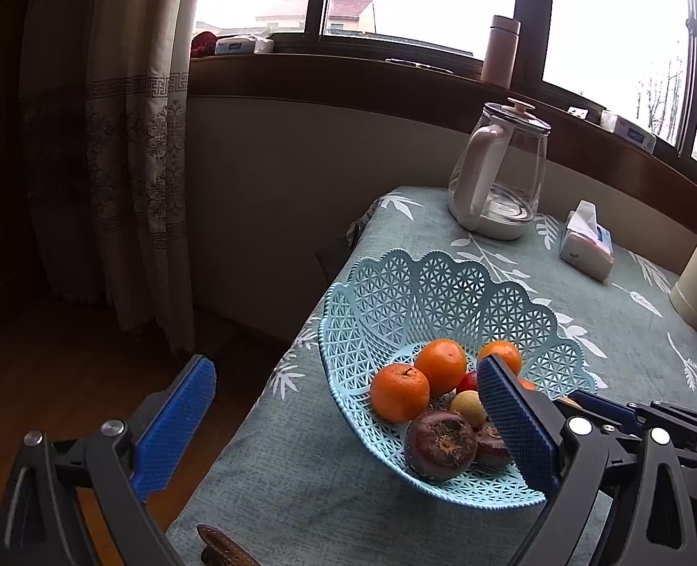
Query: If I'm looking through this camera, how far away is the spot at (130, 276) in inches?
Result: 35.5
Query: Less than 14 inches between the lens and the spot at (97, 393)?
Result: nope
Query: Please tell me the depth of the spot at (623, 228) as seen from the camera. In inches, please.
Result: 22.2
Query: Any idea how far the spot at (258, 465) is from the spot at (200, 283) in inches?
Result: 39.0
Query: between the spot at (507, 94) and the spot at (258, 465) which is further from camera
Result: spot at (507, 94)
